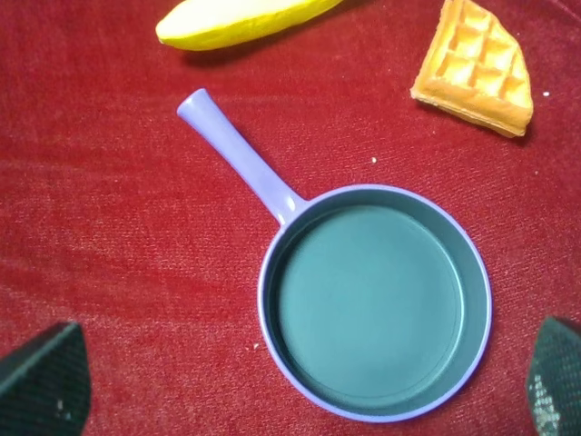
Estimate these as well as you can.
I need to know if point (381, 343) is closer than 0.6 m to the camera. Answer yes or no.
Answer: yes
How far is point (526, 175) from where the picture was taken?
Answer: 39.7 cm
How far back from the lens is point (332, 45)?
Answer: 41.6 cm
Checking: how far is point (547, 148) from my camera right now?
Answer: 40.3 cm
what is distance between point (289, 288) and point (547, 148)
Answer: 21.4 cm
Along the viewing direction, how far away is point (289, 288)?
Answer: 37.0 cm
